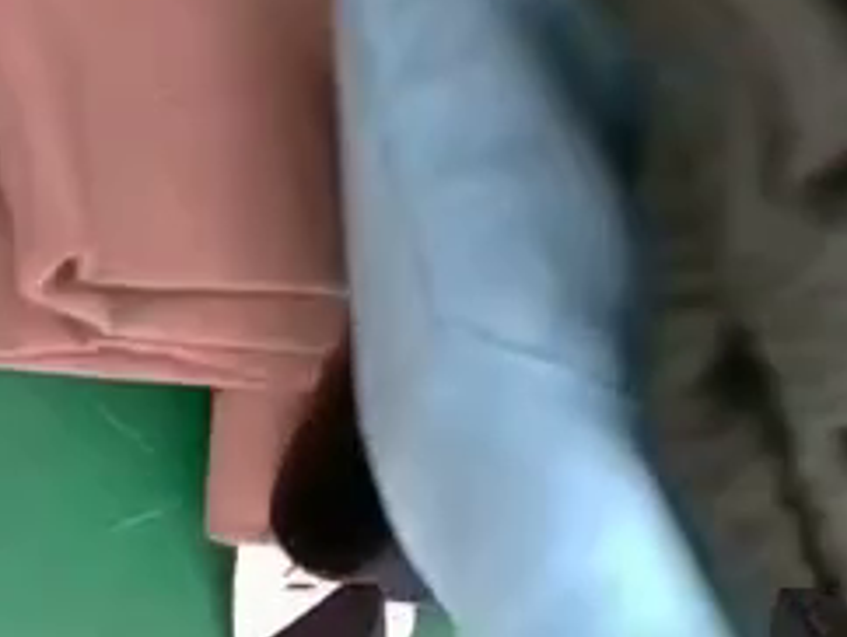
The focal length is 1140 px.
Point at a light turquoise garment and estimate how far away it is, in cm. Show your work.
Pixel: (484, 71)
Edge pixels: (357, 380), (624, 323)
Size in pixels = sqrt((624 - 357)**2 + (380 - 323)**2) = 273 px
Actual size ~ 3.2 cm
Depth = focal length * actual size / size in pixels = 1140 * 3.2 / 273 = 13.4 cm
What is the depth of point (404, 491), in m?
0.132
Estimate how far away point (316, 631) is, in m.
0.093
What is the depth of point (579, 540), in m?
0.123
